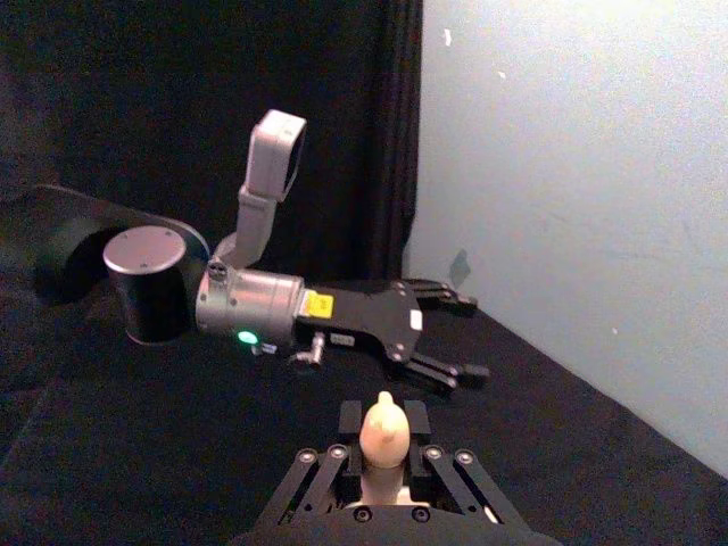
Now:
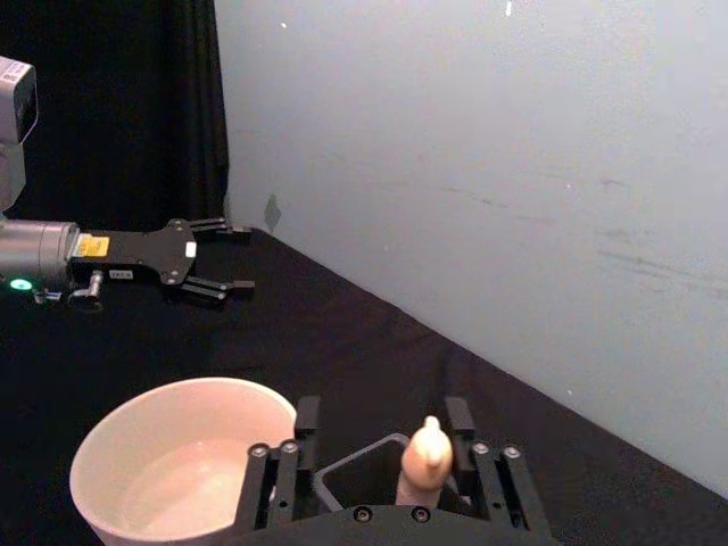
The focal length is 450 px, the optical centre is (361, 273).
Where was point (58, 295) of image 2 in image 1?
[273, 348]
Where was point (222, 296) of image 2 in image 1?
[453, 383]
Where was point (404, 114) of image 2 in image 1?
[667, 174]
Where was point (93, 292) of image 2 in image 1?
[316, 358]
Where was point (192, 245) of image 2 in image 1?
[417, 314]
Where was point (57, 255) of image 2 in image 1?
[286, 312]
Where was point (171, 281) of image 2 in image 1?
[397, 357]
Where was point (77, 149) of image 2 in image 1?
hidden
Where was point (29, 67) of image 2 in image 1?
[300, 122]
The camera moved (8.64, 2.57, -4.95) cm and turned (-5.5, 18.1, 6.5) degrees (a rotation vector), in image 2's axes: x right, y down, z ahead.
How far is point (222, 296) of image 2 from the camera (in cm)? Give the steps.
Match in image 1: (453, 383)
Lens distortion: small
With the camera's turn undone = (453, 383) rotated by (5.5, -18.1, -6.5) degrees = (318, 334)
Disparity in x = 318 − 222 = 96 px
Pixels from centre = 318 − 361 = -43 px
Depth = (focal length × move right − pixels from centre × move ahead) / disparity = (450 × 8.64 − (-43) × (-4.95)) / 96 = (3888 − 212.85) / 96 = 3675.15 / 96 = 38.3 cm
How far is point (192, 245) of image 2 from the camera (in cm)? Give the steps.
Match in image 1: (417, 314)
Lens distortion: small
With the camera's turn undone = (417, 314) rotated by (5.5, -18.1, -6.5) degrees = (276, 272)
Disparity in x = 276 − 192 = 84 px
Pixels from centre = 276 − 361 = -85 px
Depth = (focal length × move right − pixels from centre × move ahead) / disparity = (450 × 8.64 − (-85) × (-4.95)) / 84 = (3888 − 420.75) / 84 = 3467.25 / 84 = 41.3 cm
